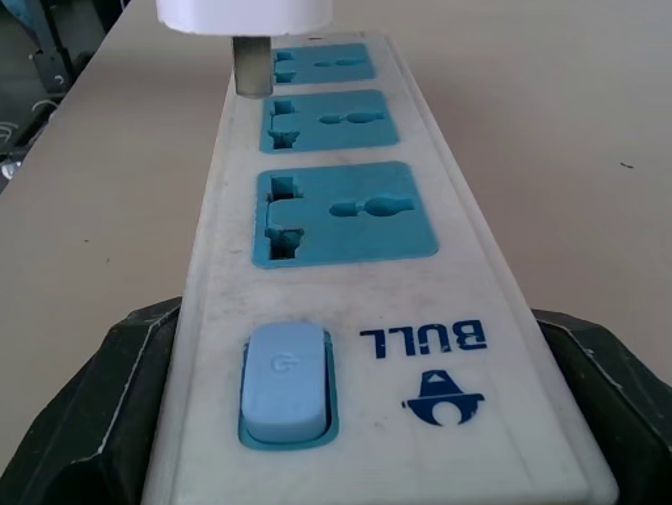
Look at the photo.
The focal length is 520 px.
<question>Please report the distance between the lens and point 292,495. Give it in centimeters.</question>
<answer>6 centimeters</answer>
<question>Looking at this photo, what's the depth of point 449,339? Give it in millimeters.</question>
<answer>75 millimeters</answer>
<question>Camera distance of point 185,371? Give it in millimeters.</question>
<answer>70 millimeters</answer>
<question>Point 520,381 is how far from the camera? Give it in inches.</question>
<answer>3 inches</answer>
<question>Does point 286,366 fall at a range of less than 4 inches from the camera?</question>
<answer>yep</answer>
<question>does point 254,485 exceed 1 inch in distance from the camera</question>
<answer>yep</answer>
